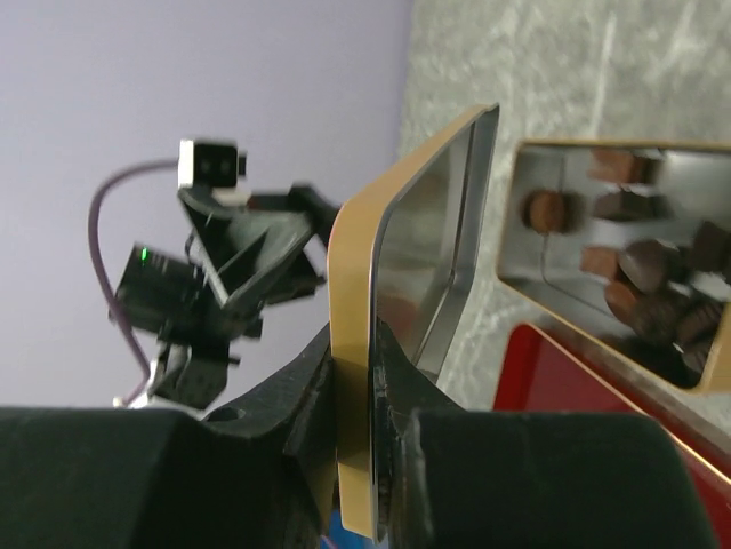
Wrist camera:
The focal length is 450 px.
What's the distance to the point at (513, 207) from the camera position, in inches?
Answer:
The point at (513, 207) sits about 14.2 inches away.
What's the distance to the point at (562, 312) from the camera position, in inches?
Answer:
The point at (562, 312) sits about 12.4 inches away.
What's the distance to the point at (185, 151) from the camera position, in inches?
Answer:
The point at (185, 151) sits about 14.5 inches away.
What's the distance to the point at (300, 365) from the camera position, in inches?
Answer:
The point at (300, 365) sits about 4.0 inches away.
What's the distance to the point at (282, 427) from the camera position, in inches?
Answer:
The point at (282, 427) sits about 2.5 inches away.
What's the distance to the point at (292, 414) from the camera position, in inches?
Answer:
The point at (292, 414) sits about 2.9 inches away.
